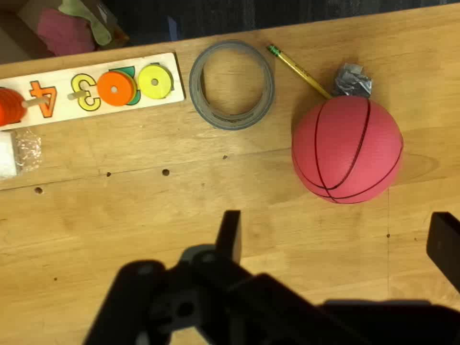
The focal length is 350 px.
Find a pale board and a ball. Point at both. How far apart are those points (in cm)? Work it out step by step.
Pale board: at (56, 79), depth ≈ 38.2 cm
Ball: at (348, 137), depth ≈ 33.5 cm
Gap across the image ≈ 31.3 cm
Depth gap = 38.2 - 33.5 = 4.7 cm
Distance = √(gap across the image² + depth gap²) = √(31.3² + 4.7²) = 31.7 cm
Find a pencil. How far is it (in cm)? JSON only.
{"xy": [273, 49], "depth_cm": 39.6}
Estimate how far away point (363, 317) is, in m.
0.092
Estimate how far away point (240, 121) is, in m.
0.387
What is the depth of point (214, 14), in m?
1.172
